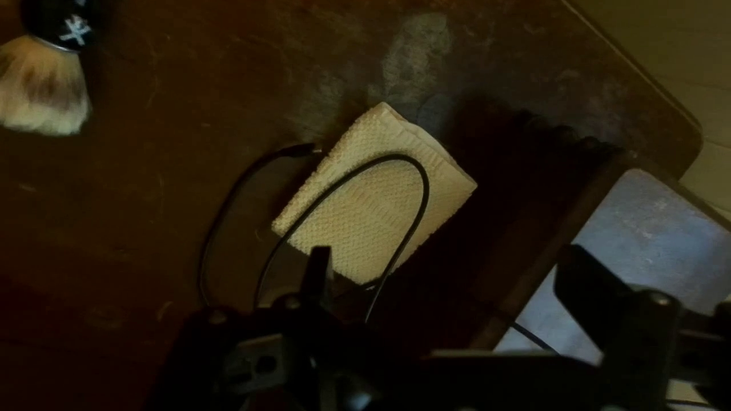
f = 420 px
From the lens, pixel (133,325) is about 14 in away.
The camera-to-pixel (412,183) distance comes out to 14 in.
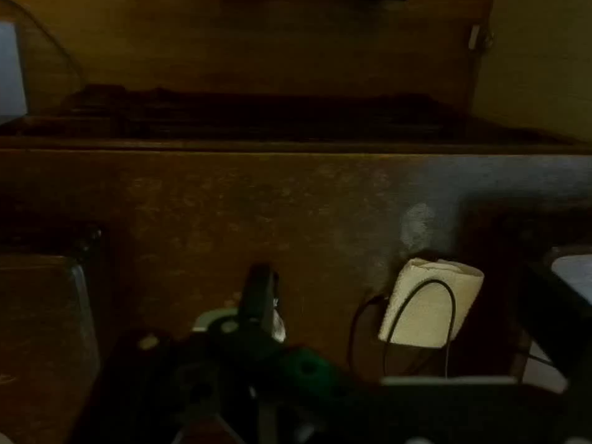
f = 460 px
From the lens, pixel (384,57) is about 53 in away.
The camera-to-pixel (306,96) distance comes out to 54 in.
